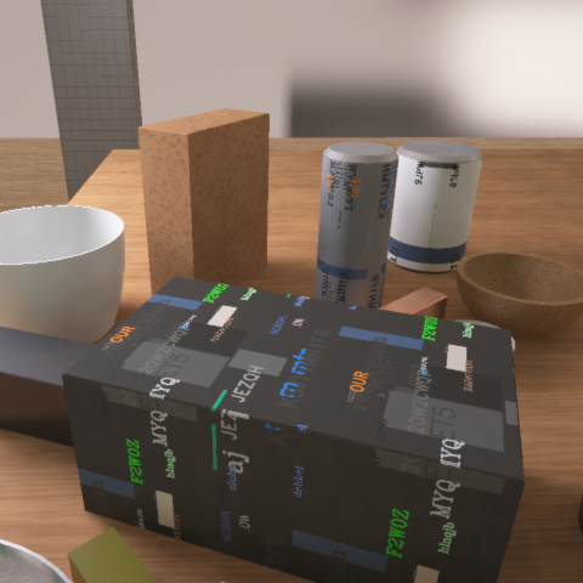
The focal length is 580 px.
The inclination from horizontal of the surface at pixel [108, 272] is 85°.
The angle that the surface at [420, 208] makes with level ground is 90°.
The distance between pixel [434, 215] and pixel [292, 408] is 33.6 cm.
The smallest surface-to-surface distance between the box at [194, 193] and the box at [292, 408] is 10.6 cm.
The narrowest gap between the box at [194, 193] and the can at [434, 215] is 11.8 cm.
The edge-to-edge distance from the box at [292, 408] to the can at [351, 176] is 11.0 cm.
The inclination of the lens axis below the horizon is 26°.
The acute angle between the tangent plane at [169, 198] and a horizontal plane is 90°.
